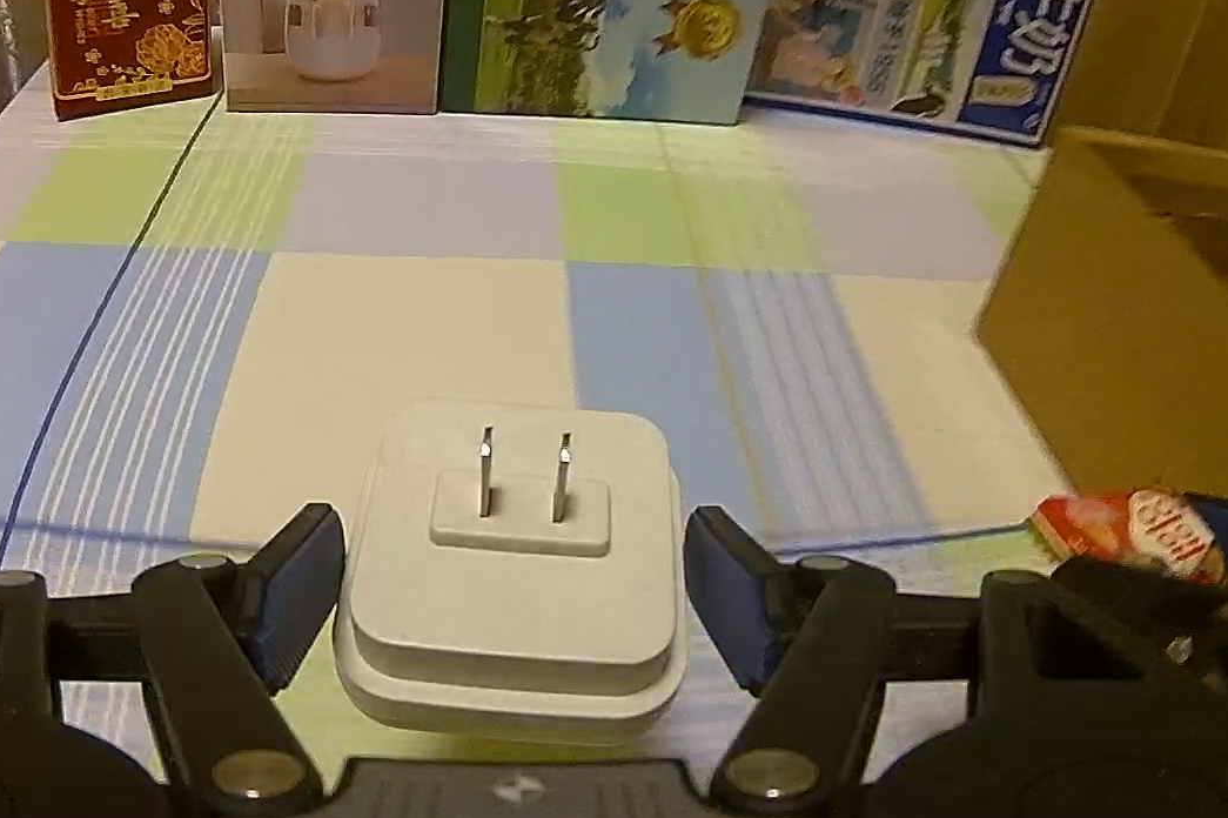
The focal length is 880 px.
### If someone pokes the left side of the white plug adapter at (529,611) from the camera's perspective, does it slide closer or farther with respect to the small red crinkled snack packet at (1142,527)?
closer

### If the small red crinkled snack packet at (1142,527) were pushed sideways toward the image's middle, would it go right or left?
left

